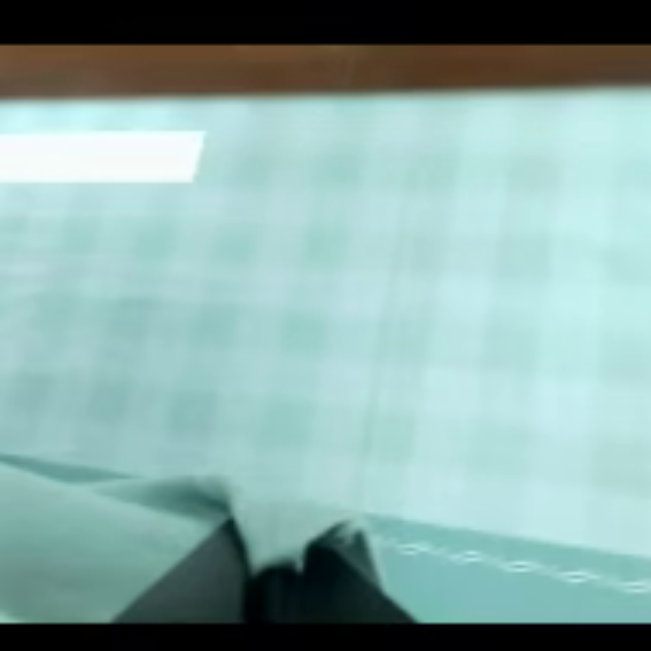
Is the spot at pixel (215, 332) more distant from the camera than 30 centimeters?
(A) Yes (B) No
(A)
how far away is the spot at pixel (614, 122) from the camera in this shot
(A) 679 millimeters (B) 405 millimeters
(A)
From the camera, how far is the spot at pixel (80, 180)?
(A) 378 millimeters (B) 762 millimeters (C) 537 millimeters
(B)
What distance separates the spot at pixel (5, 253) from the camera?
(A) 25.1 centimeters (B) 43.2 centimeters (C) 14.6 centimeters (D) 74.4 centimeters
(D)
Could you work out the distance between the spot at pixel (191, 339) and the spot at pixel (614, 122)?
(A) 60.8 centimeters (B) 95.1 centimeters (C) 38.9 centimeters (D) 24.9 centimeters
(C)
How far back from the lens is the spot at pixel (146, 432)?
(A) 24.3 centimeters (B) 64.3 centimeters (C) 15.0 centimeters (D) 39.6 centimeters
(B)
